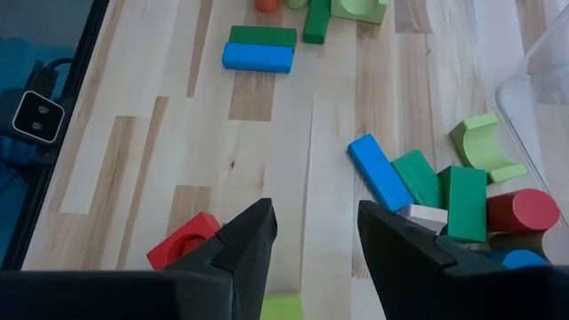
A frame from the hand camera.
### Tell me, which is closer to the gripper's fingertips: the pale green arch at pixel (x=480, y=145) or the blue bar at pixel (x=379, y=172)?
the blue bar

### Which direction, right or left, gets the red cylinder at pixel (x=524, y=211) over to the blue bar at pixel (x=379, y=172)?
left

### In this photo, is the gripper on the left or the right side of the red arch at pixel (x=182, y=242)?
right

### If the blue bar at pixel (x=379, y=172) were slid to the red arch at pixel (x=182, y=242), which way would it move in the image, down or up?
down

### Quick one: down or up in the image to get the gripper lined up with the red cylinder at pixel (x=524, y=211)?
down

